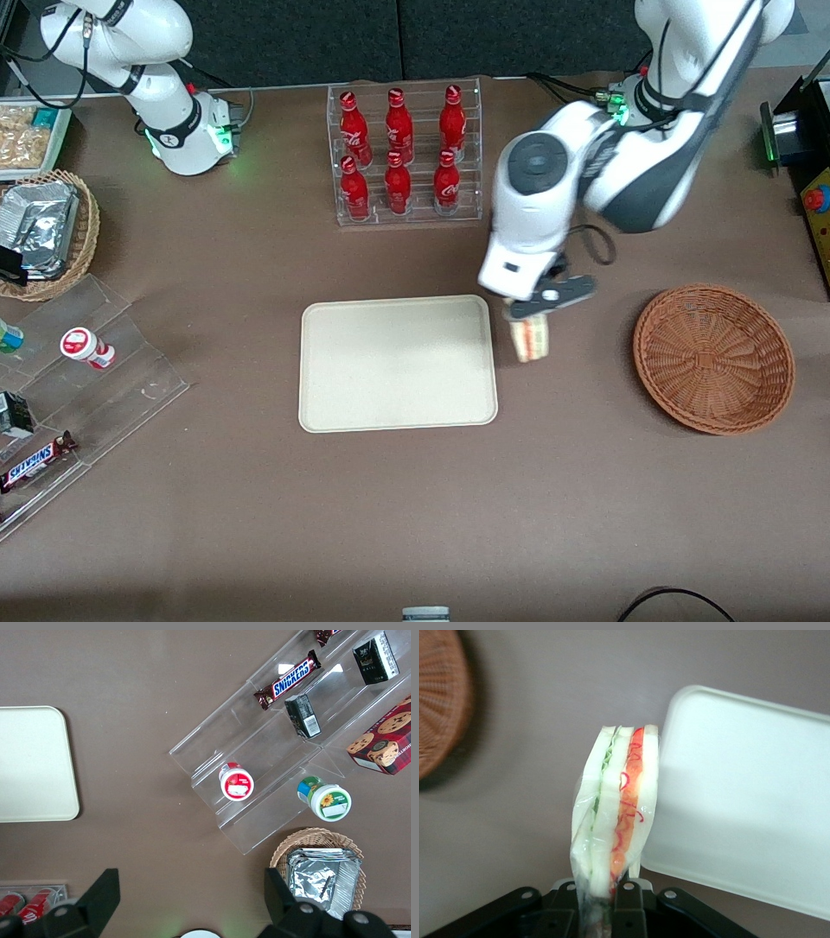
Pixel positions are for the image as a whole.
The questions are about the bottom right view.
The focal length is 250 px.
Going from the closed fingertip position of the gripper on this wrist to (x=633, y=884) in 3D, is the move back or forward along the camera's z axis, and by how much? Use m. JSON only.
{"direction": "back", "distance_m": 0.045}

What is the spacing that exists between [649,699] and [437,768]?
1.127 feet

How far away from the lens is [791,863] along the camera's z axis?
13.91 inches

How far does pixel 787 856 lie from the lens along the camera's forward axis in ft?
1.156

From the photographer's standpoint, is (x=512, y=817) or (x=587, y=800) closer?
(x=587, y=800)

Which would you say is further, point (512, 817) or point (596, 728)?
point (512, 817)

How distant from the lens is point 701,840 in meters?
0.362

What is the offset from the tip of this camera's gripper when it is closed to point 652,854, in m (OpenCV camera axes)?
(0.051, 0.048, 0.208)

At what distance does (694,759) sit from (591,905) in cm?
27.1

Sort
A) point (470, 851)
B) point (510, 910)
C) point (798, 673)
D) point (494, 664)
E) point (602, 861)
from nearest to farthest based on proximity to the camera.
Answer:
1. point (510, 910)
2. point (602, 861)
3. point (798, 673)
4. point (494, 664)
5. point (470, 851)

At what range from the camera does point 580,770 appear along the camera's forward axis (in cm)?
36.7

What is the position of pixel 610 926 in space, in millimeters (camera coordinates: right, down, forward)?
(-7, 64, 114)

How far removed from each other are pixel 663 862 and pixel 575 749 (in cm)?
21.2

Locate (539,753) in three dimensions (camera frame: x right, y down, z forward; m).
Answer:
(-0.129, -0.050, 0.369)

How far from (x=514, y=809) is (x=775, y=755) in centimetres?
38.6

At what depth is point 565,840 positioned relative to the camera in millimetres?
386

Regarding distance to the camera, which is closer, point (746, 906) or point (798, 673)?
point (798, 673)

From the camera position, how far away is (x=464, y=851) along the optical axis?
40.6 centimetres

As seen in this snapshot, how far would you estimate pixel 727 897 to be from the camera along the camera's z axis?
1.218 ft

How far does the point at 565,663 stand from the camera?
1.138ft

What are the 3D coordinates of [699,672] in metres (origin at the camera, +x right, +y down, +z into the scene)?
(0.098, -0.154, 0.331)

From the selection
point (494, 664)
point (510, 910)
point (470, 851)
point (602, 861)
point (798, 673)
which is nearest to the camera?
point (510, 910)

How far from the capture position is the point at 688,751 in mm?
347

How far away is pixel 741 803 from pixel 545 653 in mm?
348

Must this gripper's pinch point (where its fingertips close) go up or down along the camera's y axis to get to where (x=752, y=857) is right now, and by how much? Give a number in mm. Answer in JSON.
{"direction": "down", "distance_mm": 50}

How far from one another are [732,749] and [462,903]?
498mm

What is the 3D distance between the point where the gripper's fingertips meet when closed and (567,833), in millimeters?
234
